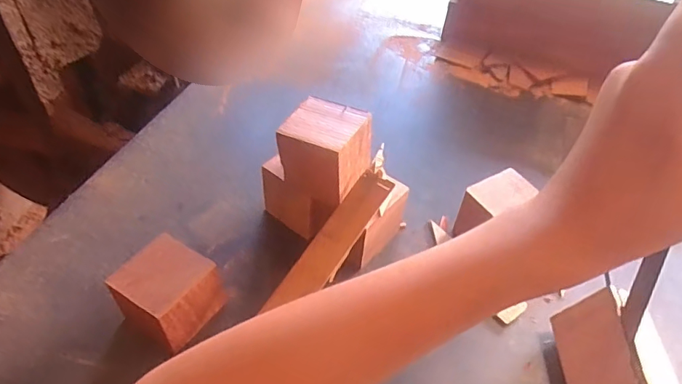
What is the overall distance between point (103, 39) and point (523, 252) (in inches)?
27.62

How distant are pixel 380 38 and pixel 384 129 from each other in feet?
0.666

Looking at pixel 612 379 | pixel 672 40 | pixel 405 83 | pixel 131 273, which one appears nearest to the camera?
pixel 672 40

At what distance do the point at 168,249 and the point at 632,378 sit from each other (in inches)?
12.67

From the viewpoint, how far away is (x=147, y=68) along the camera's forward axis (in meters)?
0.709

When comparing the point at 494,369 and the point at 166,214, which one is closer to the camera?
the point at 494,369

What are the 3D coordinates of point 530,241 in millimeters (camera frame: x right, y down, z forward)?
(86, 23, 224)

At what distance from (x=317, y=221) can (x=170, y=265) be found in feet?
0.383

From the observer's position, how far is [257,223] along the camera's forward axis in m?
0.444

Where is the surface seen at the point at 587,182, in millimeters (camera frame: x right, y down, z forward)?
(108, -4, 216)

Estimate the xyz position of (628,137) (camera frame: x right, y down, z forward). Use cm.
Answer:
(12.1, -2.3, 20.7)

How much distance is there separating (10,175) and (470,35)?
3.883 ft

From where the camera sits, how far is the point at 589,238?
0.717 feet

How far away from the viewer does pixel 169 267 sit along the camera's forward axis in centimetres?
35.5

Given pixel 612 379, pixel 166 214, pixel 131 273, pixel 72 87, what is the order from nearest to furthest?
pixel 612 379 < pixel 131 273 < pixel 166 214 < pixel 72 87

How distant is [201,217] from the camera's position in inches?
17.56

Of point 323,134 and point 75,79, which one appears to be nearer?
point 323,134

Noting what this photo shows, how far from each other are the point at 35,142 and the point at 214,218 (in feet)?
3.393

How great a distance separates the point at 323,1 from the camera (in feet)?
2.463

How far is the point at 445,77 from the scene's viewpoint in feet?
2.063

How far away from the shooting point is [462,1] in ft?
2.161

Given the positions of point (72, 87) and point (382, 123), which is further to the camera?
point (72, 87)

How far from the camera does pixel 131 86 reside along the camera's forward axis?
67.6cm
